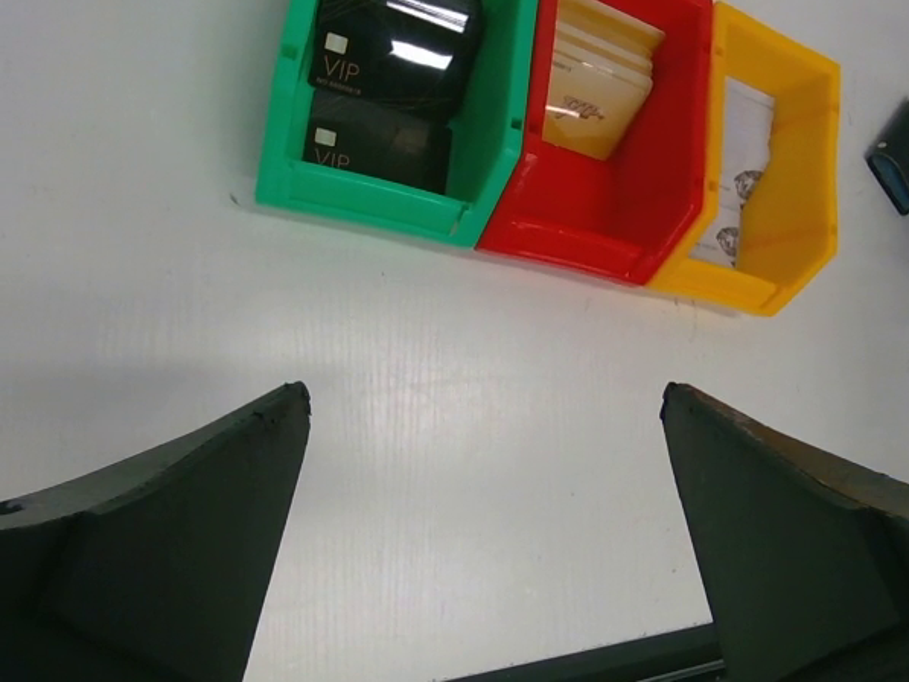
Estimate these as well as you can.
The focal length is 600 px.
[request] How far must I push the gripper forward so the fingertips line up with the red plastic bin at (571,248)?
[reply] 179 mm
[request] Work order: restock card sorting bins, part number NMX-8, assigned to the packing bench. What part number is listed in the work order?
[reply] NMX-8
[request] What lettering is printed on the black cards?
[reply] The letters VIP
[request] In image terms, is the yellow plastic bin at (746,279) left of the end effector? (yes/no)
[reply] no
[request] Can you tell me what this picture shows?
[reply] Two dark gripper fingers reach over a white tabletop with a row of green, red and yellow plastic bins holding cards and papers.
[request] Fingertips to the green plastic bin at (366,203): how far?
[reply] 188 mm
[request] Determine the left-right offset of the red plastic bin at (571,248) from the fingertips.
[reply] right by 49 mm
